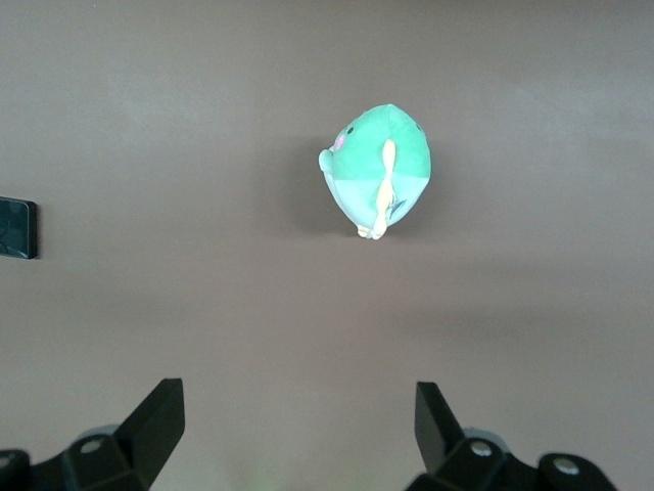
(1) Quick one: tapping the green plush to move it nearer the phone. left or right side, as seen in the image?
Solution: right
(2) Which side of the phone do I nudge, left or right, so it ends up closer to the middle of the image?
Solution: left
